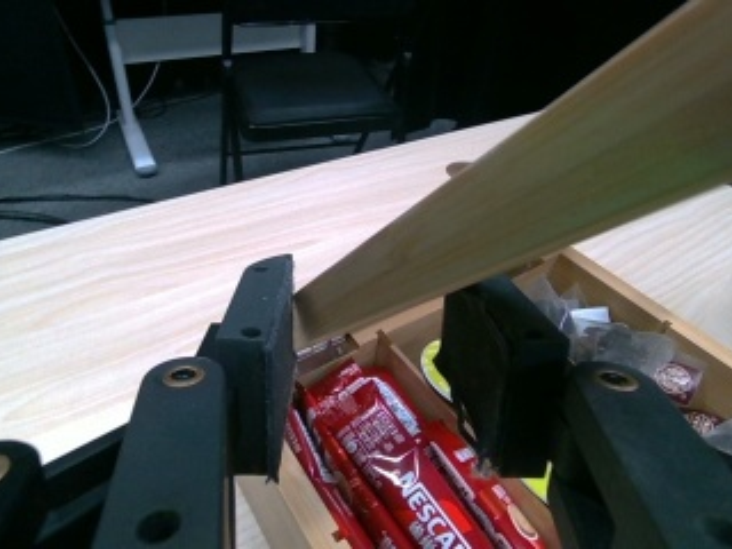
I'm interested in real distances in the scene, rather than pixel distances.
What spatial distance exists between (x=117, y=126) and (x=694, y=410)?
2089 mm

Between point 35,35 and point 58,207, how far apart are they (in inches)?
19.44

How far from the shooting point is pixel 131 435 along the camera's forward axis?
2.23 inches

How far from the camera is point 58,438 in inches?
10.15

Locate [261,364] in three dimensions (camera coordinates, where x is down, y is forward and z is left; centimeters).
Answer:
(1.4, 7.5, 1.6)

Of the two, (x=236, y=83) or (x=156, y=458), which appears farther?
(x=236, y=83)

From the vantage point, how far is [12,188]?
1.49 m

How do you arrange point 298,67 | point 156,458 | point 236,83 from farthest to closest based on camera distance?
point 298,67 > point 236,83 > point 156,458

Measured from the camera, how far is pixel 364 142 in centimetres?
177.1

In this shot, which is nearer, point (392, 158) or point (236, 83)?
point (392, 158)

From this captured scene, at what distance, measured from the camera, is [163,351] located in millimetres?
312

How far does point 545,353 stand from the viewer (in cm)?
7.6

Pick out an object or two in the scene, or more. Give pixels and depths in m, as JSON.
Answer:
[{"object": "raised wooden lid", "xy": [577, 172], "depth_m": 0.052}, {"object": "pale worktop", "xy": [51, 309], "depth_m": 0.326}, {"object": "open box", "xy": [634, 293], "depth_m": 0.290}]

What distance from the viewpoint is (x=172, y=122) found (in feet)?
6.44

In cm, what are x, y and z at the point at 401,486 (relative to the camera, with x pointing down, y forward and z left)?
(7.7, 18.1, -1.3)

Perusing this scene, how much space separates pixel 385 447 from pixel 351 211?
0.29m

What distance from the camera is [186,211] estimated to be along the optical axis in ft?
1.41

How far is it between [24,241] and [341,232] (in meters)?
0.26
